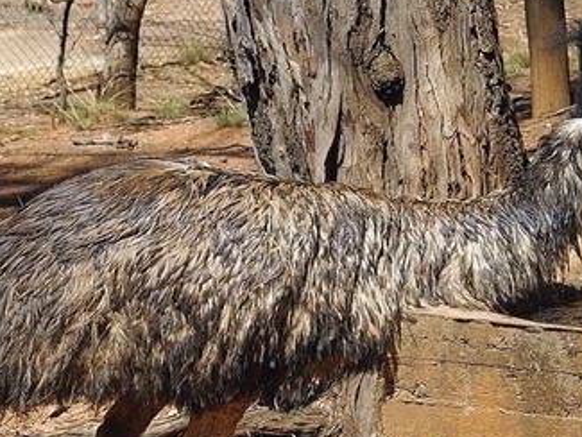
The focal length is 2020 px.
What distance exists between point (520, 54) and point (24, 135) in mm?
2813

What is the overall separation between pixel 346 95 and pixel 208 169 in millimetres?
433

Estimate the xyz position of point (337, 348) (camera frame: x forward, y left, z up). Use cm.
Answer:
(469, -11, -30)

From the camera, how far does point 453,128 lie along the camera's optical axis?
5124 millimetres

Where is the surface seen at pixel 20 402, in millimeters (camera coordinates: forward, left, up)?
(4722, 635, -431)

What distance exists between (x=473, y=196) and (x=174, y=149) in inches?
164

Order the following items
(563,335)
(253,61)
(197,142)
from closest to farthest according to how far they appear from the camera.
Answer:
(563,335)
(253,61)
(197,142)

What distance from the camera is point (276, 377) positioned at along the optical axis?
4703 millimetres

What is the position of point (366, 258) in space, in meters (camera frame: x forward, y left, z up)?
(4.73, -0.18, -0.09)

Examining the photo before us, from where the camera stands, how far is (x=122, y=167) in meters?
5.02

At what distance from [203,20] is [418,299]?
11309 millimetres

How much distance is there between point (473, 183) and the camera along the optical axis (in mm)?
5172

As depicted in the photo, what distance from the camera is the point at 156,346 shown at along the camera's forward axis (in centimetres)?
464

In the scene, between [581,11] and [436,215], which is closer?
[436,215]

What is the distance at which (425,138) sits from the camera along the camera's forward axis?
513 cm

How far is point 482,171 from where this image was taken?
17.0 feet

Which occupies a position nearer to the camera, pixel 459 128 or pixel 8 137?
pixel 459 128

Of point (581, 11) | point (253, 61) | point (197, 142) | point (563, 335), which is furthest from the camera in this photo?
point (581, 11)

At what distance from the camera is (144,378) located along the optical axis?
15.3ft

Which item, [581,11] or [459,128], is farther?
[581,11]

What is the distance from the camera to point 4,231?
493 cm

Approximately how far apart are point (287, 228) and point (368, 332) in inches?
12.0

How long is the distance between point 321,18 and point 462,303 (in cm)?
84
